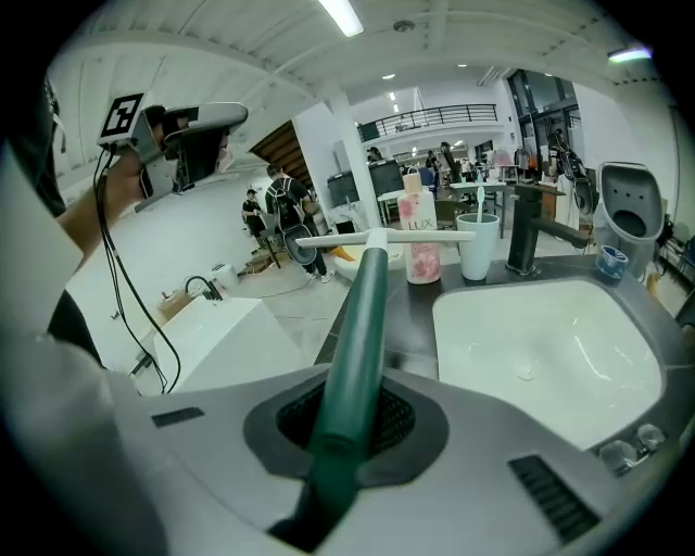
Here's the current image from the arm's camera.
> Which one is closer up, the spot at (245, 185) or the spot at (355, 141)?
The closer one is the spot at (355, 141).
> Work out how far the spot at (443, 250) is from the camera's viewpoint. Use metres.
Estimated at 2.02 m.
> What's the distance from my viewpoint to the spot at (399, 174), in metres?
About 2.36 m.
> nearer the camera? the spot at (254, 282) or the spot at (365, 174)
Going with the spot at (365, 174).
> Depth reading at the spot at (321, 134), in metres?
Somewhere near 2.75 m.
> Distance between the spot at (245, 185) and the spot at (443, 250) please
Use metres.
Around 5.44 m.
